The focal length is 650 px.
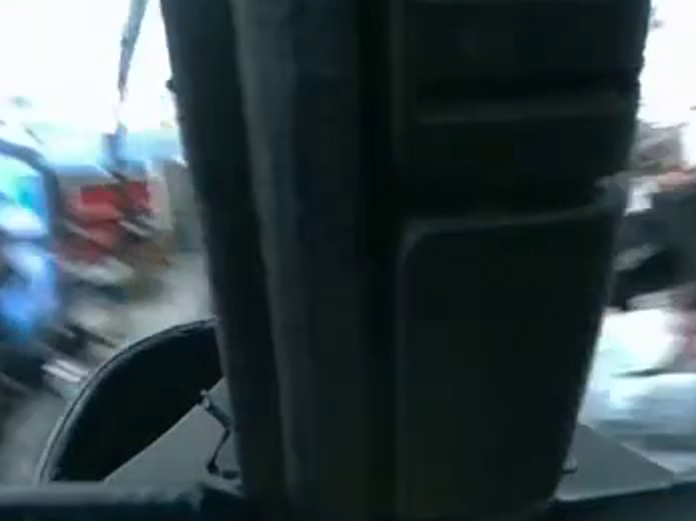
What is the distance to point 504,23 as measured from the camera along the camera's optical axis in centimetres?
4.6

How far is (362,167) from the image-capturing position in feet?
0.160

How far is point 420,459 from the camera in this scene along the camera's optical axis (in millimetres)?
58

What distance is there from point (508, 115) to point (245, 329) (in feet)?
0.087

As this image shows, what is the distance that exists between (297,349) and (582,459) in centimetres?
3.2

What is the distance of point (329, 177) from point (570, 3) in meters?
0.021

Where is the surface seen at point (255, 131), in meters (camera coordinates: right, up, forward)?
(-0.007, 0.010, 0.048)

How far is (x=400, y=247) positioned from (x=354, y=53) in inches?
0.59

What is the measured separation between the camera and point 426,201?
50mm

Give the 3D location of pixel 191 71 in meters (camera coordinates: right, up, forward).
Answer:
(-0.011, 0.014, 0.046)

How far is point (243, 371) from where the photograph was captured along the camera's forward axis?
0.180 feet

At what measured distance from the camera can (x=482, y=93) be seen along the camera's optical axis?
47 mm

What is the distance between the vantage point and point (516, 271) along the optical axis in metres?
0.052

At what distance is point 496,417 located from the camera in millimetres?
58

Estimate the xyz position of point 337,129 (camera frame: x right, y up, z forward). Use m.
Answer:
(-0.001, 0.010, 0.048)

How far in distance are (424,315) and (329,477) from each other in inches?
0.68

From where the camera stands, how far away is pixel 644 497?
5.0cm
